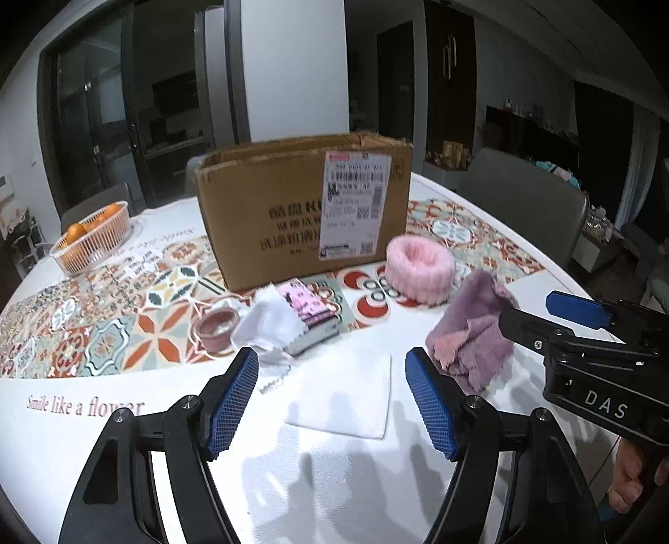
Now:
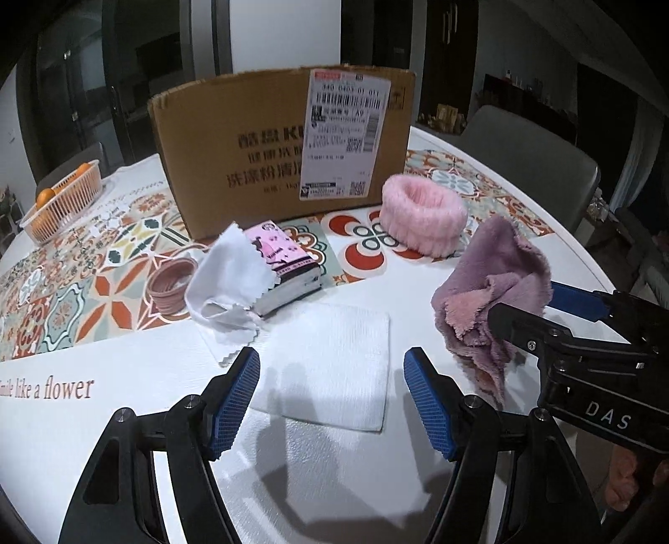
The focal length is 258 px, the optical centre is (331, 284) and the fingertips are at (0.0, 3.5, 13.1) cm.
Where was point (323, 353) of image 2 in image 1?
[339, 382]
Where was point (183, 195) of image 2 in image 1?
[224, 255]
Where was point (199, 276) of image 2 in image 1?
[244, 324]
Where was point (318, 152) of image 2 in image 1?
[333, 220]
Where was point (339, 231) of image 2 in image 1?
[352, 285]
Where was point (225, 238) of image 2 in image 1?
[264, 295]
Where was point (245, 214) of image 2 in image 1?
[274, 271]
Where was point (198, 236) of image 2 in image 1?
[234, 287]
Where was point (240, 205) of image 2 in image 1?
[270, 264]
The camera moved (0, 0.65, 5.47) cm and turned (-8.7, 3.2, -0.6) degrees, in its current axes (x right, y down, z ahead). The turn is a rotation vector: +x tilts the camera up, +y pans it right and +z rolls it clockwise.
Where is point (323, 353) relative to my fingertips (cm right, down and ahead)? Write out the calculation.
In image 1: (339, 382)
Lens distortion: too large to triangulate
Depth by eye ≈ 15.6 cm
Right of the camera = (x - centre x) · depth / focal length = (323 - 331) · 15.6 / 258 = -0.5 cm
Down from the camera = (y - centre y) · depth / focal length = (353 - 284) · 15.6 / 258 = 4.2 cm
From the fingertips = (right, down, depth) - fingertips = (-0.5, 4.2, 15.6) - (0.0, 3.5, 13.1) = (-0.5, 0.7, 2.5) cm
Would closing now pinch that exact spot? no
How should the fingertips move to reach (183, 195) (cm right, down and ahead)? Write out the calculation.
In image 1: (224, 255)
Lens distortion: too large to triangulate
Depth by eye ≈ 18.8 cm
Right of the camera ≈ -12.9 cm
Down from the camera ≈ -7.8 cm
From the fingertips = (right, down, depth) - fingertips = (-12.9, -7.8, 18.8) - (0.0, 3.5, 13.1) = (-12.9, -11.3, 5.7) cm
Would closing now pinch that exact spot? no
